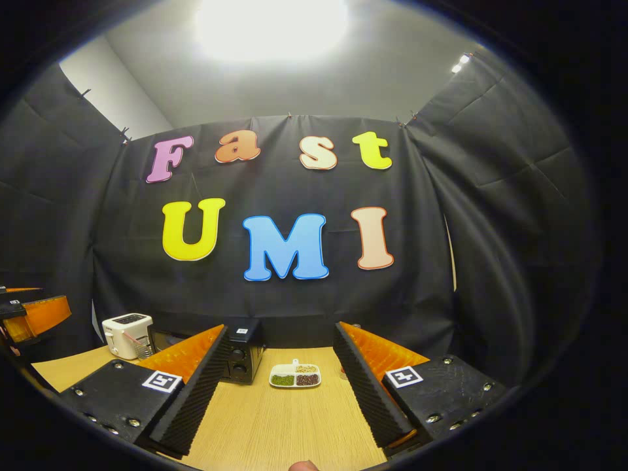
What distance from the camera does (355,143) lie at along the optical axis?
93.2 centimetres

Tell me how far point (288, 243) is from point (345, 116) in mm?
849

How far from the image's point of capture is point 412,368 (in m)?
0.072

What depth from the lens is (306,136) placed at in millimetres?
913

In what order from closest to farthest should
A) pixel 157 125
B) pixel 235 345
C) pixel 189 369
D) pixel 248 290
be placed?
pixel 189 369 < pixel 235 345 < pixel 248 290 < pixel 157 125

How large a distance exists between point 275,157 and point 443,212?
824 mm

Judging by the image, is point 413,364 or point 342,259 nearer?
point 413,364

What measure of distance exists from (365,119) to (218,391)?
148.2 cm

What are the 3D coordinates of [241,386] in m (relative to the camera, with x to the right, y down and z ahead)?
(-0.184, 0.499, 0.429)

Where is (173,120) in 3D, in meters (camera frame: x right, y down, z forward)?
(-1.653, -1.678, 1.774)

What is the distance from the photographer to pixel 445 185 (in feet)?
2.690

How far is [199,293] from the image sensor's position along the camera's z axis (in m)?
0.706

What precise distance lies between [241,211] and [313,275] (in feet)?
1.310

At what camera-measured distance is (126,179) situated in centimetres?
73.1

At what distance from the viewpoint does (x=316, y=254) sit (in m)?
0.787

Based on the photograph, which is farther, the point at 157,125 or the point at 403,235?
the point at 157,125

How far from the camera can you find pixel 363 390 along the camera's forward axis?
3.02 inches

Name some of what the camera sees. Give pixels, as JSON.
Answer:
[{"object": "tabletop", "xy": [276, 418]}]
